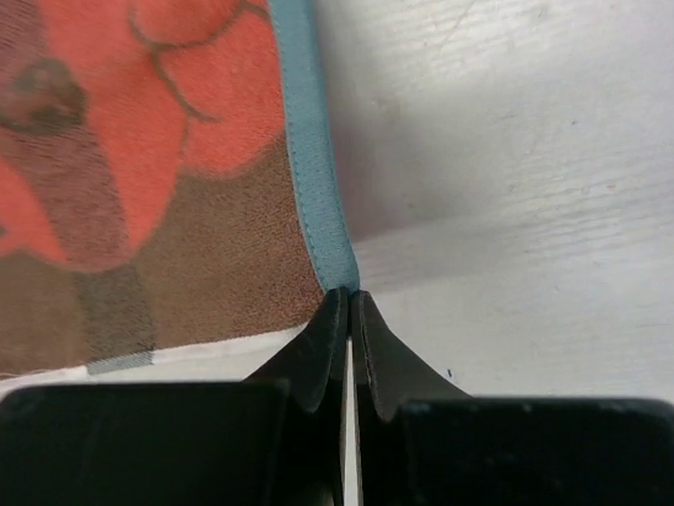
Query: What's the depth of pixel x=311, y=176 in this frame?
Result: 0.167m
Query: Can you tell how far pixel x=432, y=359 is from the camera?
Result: 0.212m
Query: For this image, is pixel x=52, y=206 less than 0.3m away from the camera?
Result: Yes
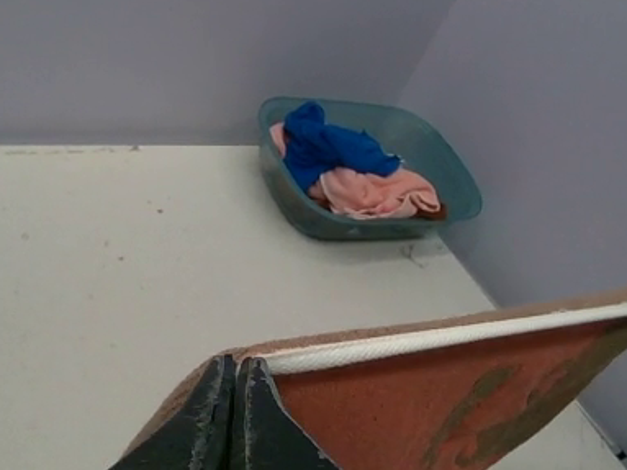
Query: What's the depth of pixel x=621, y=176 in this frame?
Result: 0.877m
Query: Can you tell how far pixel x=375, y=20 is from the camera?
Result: 0.988m
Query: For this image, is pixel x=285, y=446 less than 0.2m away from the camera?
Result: Yes
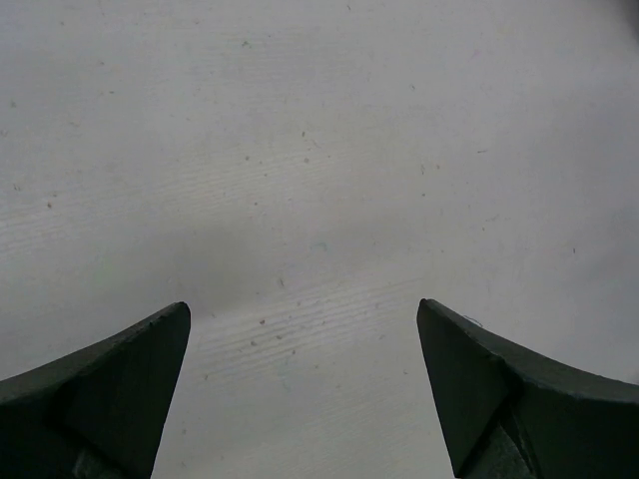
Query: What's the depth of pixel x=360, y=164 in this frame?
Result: 0.290m
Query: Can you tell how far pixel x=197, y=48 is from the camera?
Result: 0.249m
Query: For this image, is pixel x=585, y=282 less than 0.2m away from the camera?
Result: No
